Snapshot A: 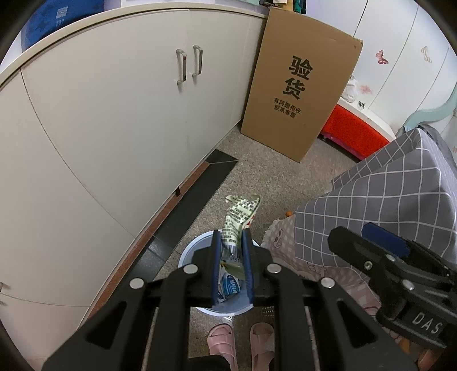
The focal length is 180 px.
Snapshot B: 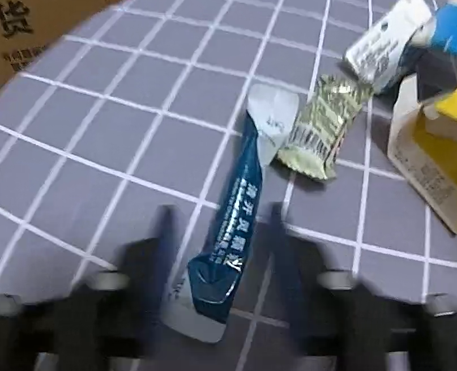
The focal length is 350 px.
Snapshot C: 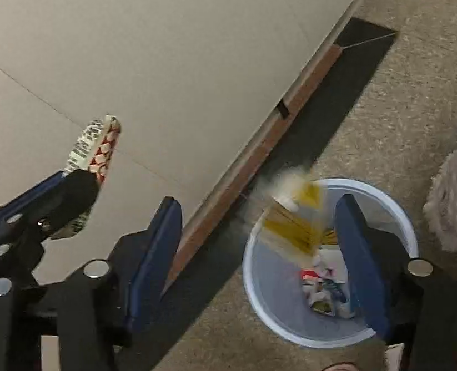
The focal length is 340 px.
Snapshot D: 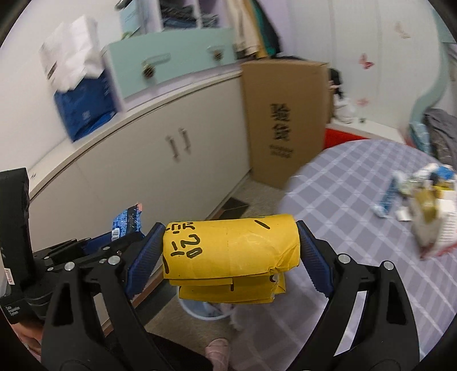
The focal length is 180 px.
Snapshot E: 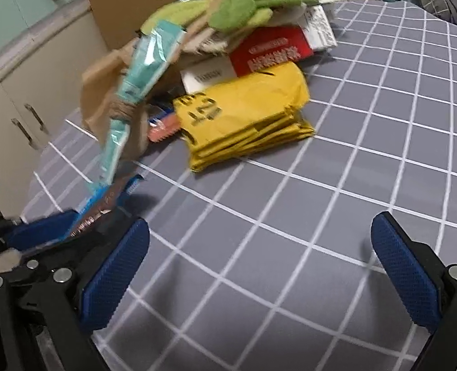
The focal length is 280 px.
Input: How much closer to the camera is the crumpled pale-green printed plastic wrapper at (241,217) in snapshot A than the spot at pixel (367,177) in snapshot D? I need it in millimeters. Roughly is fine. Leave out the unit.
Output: 98
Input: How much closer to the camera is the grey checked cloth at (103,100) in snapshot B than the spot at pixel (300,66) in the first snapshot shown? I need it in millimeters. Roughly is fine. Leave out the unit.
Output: 442
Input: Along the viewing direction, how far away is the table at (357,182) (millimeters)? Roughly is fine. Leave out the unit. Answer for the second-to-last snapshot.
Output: 219
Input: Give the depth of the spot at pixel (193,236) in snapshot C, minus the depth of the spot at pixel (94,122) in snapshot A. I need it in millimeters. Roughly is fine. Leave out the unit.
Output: 597
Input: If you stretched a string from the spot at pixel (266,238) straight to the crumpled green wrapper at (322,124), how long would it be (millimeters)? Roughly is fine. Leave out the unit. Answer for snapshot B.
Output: 57
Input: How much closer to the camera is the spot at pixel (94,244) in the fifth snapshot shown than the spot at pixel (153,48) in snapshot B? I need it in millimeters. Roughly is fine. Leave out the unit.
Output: 38
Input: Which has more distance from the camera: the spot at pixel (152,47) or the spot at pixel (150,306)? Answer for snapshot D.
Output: spot at pixel (150,306)
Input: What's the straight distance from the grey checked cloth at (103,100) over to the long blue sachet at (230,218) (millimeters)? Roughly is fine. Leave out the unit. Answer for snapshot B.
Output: 93
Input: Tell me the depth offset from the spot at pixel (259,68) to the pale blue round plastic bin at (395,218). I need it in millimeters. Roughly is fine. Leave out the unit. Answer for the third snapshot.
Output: -240
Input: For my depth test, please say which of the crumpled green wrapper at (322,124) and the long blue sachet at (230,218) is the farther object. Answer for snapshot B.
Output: crumpled green wrapper
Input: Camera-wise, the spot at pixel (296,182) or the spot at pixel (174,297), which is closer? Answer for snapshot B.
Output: spot at pixel (174,297)
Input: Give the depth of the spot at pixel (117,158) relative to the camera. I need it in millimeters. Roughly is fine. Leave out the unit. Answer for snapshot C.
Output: 556
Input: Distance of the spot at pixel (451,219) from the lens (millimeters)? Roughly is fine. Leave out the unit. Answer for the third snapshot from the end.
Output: 365
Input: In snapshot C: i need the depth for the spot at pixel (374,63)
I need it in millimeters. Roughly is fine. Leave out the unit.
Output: 778
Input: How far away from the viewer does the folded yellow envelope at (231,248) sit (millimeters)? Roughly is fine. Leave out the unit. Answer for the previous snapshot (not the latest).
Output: 91
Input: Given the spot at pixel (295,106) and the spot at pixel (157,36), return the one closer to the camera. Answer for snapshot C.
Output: spot at pixel (157,36)
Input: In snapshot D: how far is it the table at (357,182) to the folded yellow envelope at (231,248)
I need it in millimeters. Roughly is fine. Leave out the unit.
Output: 234
